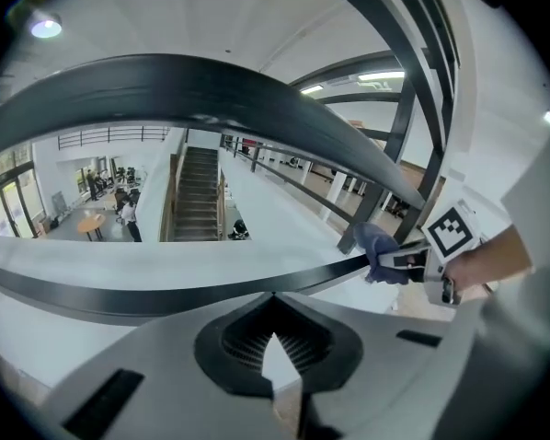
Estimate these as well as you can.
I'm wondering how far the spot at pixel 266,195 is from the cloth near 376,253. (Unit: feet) About 3.1ft
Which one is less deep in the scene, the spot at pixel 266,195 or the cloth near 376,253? The cloth near 376,253
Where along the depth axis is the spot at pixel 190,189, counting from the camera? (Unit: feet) About 12.4ft
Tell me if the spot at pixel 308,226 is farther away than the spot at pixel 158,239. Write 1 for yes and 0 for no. 0
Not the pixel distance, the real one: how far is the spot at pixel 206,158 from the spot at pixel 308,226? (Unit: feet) About 16.8ft
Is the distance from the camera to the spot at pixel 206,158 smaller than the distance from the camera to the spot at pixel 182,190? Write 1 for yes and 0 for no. 0
